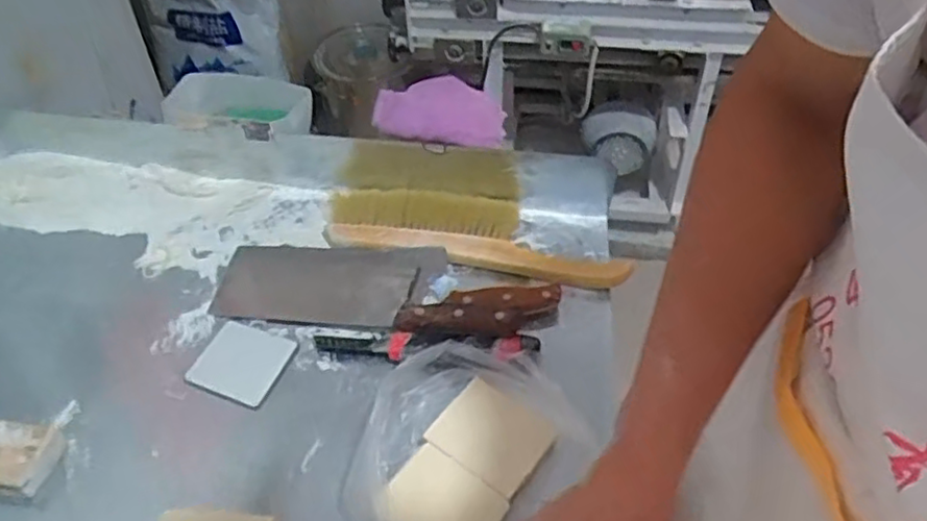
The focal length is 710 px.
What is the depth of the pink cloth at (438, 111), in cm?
83.1
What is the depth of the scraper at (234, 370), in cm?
69.1
